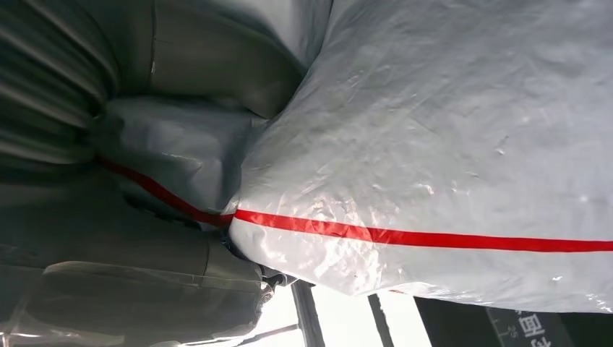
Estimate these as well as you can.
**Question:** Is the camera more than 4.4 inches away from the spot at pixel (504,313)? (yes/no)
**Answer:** yes

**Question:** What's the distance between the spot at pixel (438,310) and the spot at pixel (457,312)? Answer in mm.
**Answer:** That's roughly 15 millimeters.

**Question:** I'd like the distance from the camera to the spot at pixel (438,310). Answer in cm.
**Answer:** Around 26.3 centimeters.

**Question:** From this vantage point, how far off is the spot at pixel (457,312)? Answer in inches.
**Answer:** I'd estimate 10.2 inches.

